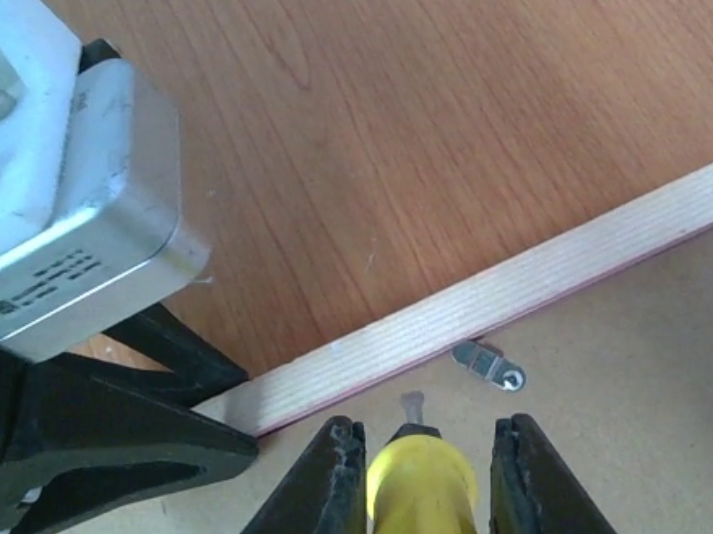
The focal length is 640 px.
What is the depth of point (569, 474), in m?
0.07
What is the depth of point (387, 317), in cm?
20.0
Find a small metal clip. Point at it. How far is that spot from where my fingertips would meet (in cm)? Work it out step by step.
Where the fingertips would meet: pixel (426, 440), depth ≈ 9.6 cm
Small metal clip: pixel (479, 357), depth ≈ 19.0 cm
Forward = object depth - fingertip depth = 19.0 - 9.6 = 9.4 cm
Right of the fingertips ≈ 1.7 cm
Down from the fingertips ≈ 0.7 cm
Total distance = √(forward² + right² + down²) = √(9.4² + 1.7² + 0.7²) = 9.6 cm
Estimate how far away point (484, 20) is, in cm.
22.6
